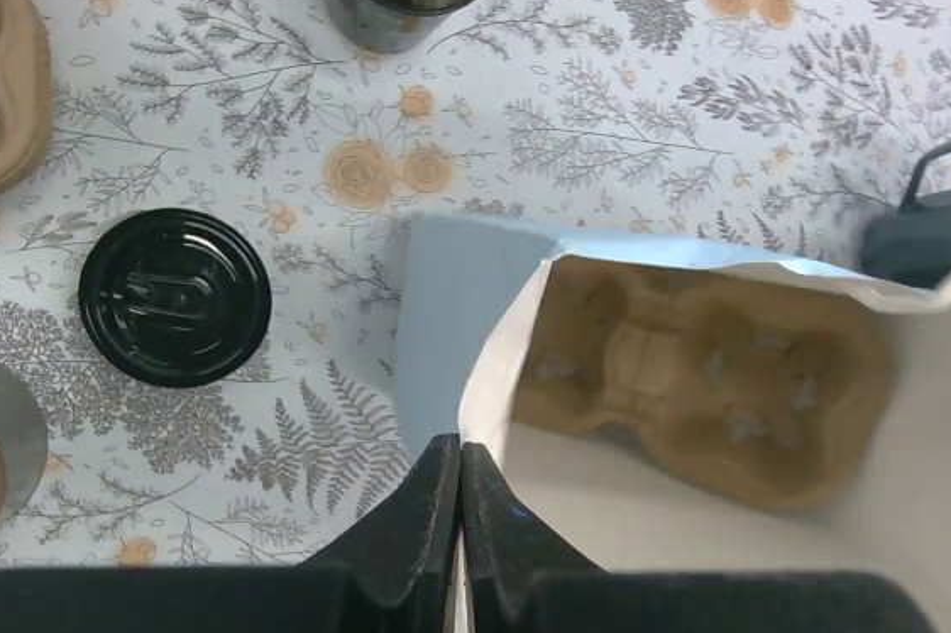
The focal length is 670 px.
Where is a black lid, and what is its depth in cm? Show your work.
Pixel: (176, 297)
Opposite edges: (108, 231), (241, 364)
Apparent size = sqrt((241 - 108)^2 + (364 - 231)^2) = 188 px
Real size ≈ 8.9 cm
Depth = focal length * real size / apparent size = 670 * 8.9 / 188 = 31.7 cm
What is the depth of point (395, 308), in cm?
40.0
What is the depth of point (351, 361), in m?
0.395
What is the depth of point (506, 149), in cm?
41.2
